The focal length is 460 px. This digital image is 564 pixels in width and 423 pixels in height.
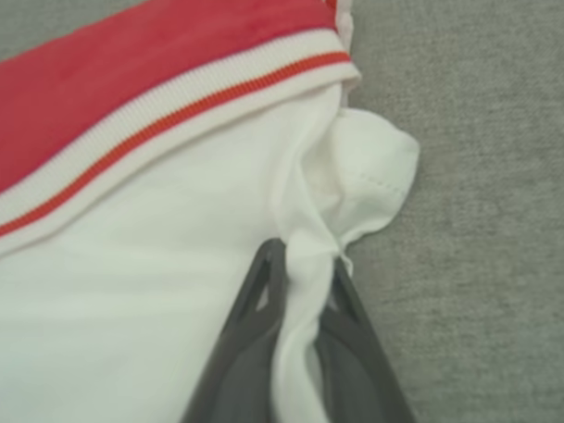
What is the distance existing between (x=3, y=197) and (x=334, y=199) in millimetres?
86

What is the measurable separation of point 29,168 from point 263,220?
0.07 m

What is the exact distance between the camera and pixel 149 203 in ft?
0.36

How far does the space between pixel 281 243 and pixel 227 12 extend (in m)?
0.07

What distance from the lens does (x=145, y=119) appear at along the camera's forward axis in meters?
0.11

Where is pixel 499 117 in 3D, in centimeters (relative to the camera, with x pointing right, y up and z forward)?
(5.2, 2.3, 10.9)

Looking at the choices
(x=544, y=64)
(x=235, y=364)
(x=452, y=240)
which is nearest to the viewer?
(x=235, y=364)

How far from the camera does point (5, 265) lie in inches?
4.37

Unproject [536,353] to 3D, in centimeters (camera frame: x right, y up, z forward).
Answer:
(4.6, -2.6, 8.2)

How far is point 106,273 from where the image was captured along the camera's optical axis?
0.344 feet

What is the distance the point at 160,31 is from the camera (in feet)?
0.44

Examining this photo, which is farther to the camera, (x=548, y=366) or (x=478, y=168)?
(x=478, y=168)

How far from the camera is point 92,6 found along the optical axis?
16.7cm

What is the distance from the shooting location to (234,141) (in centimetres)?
11.1

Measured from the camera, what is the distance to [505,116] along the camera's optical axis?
0.11m

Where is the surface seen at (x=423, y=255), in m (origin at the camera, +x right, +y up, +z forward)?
(0.029, -0.009, 0.094)

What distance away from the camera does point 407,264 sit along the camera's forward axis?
0.09m

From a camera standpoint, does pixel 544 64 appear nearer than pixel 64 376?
No

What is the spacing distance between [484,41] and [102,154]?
10.6 centimetres

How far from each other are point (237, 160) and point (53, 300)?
0.176ft

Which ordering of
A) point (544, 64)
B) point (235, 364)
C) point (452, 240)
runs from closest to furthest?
point (235, 364)
point (452, 240)
point (544, 64)

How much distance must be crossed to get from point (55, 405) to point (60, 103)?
8.1cm
